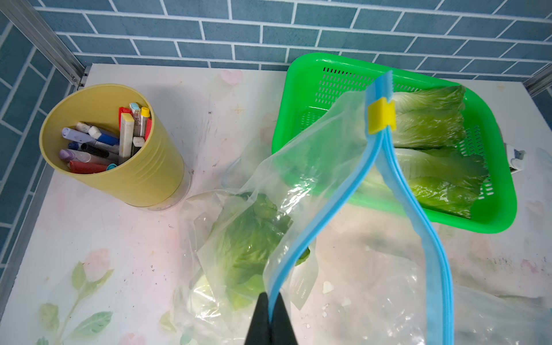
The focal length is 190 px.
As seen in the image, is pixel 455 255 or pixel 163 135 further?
pixel 455 255

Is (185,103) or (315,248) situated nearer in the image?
(315,248)

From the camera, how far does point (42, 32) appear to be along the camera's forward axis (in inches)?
14.76

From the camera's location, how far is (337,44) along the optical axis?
0.432 meters

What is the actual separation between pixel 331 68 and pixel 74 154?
410 millimetres

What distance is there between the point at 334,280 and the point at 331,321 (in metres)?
0.056

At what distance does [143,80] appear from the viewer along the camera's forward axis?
0.439 metres

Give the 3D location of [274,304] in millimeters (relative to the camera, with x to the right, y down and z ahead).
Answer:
(2, 47, 81)

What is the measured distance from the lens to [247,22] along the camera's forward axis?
38.8 centimetres

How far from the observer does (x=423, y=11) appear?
1.253 feet

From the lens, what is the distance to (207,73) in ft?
1.495

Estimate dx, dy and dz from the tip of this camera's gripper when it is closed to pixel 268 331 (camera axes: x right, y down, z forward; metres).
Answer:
(0.000, -0.001, -0.026)

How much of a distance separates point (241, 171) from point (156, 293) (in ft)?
0.753

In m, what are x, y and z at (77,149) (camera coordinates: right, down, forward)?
(-0.239, -0.042, 0.240)

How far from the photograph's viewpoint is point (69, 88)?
1.432ft

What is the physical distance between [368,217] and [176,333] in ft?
1.196

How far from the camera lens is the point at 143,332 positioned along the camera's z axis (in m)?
0.282

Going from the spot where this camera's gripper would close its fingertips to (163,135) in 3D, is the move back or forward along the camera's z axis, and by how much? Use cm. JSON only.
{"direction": "forward", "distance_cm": 15.1}

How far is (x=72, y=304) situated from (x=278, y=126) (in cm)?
39.8

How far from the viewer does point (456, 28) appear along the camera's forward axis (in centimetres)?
41.2

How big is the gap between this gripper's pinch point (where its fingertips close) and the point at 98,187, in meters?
0.238

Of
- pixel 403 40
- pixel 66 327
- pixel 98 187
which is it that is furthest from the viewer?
pixel 403 40

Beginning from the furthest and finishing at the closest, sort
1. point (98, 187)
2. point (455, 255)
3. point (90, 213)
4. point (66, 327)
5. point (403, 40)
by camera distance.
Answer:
point (403, 40)
point (455, 255)
point (90, 213)
point (66, 327)
point (98, 187)

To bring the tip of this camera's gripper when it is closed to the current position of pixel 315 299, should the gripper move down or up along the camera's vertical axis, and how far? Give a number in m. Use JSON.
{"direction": "down", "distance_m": 0.123}

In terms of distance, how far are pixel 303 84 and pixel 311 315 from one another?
0.387 meters

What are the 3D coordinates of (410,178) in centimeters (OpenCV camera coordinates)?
(21.2, -0.9, 29.1)

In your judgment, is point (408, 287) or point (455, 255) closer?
point (408, 287)
